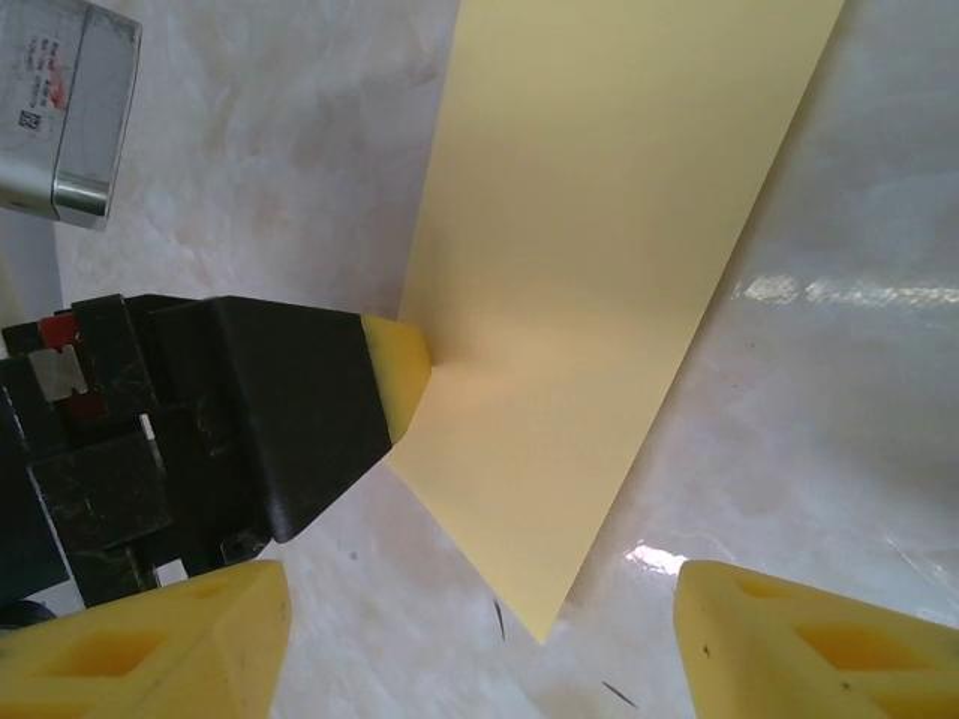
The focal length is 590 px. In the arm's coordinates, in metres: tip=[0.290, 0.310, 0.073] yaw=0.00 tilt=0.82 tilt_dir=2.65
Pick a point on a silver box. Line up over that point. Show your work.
Silver box: at (68, 105)
Going straight down, the gripper lands at: (660, 498)
Offset right in the picture ≈ -0.073 m
Offset up in the picture ≈ 0.083 m
Picture right, in the arm's axes = (cos(yaw), sin(yaw)) = (cos(0.00), sin(0.00)) = (1.000, 0.000)
Picture up, in the arm's axes = (-sin(yaw), cos(yaw)) = (0.000, 1.000)
Move = offset right × picture right + offset up × picture up = -0.073 × (1.000, 0.000) + 0.083 × (0.000, 1.000) = (-0.073, 0.083) m
Target = tip + move = (0.290, 0.310) + (-0.073, 0.083) = (0.217, 0.393) m
Distance to move = √((-0.073)² + 0.083²) = 0.111 m
Lined up before the move (within 0.02 m)? 0.111 ≥ 0.02, so no
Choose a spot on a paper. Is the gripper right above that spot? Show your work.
Paper: at (586, 345)
Going straight down, the gripper lands at: (660, 498)
Offset right in the picture ≈ -0.019 m
Offset up in the picture ≈ 0.035 m
Picture right, in the arm's axes = (cos(yaw), sin(yaw)) = (cos(0.00), sin(0.00)) = (1.000, 0.000)
Picture up, in the arm's axes = (-sin(yaw), cos(yaw)) = (0.000, 1.000)
Move = offset right × picture right + offset up × picture up = -0.019 × (1.000, 0.000) + 0.035 × (0.000, 1.000) = (-0.019, 0.035) m
Target = tip + move = (0.290, 0.310) + (-0.019, 0.035) = (0.271, 0.345) m
Distance to move = √((-0.019)² + 0.035²) = 0.040 m
Lined up (within 0.02 m)? 0.040 ≥ 0.02, so no
